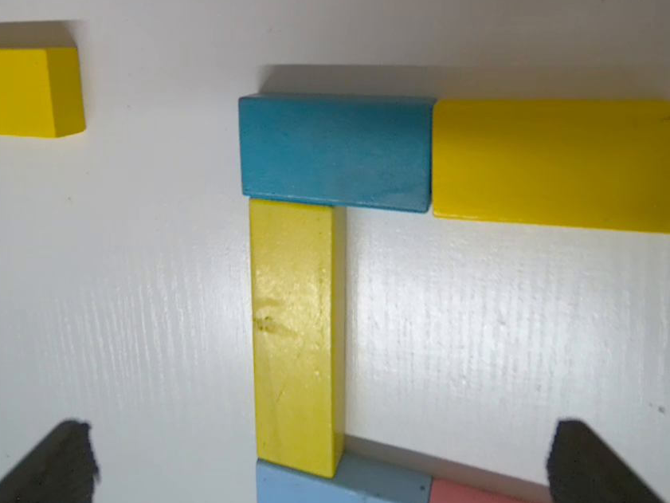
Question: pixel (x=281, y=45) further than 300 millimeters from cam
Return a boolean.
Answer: False

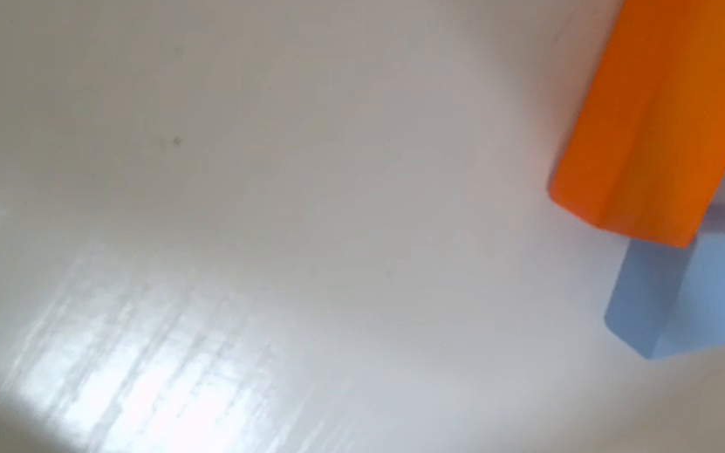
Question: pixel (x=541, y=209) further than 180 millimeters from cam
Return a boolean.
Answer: False

